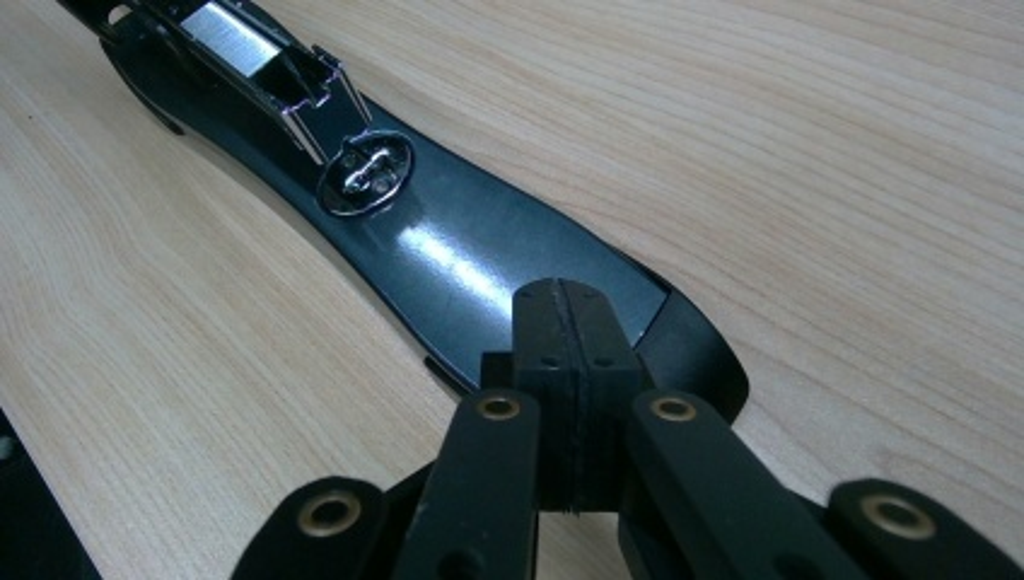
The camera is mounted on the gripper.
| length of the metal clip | 2.8 centimetres. |
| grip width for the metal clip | 1.9 centimetres. |
